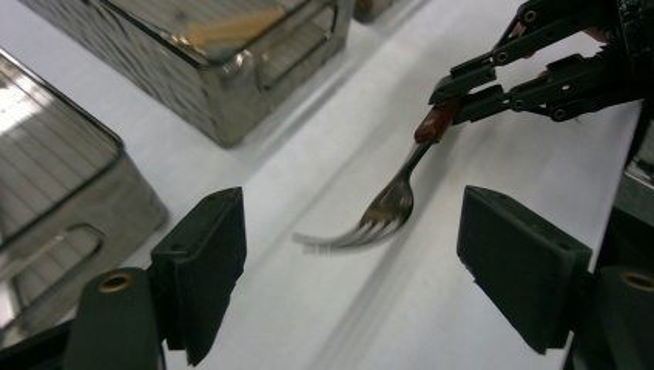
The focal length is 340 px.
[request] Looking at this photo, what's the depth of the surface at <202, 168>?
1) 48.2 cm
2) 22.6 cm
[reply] 2
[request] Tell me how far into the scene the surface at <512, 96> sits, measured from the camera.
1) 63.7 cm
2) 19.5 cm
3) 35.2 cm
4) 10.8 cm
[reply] 2
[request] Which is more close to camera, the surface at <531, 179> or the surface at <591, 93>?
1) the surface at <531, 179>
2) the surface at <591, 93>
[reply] 2
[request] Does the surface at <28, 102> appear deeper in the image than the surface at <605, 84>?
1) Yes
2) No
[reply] 1
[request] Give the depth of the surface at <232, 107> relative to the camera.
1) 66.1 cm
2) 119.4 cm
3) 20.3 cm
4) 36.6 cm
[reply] 3
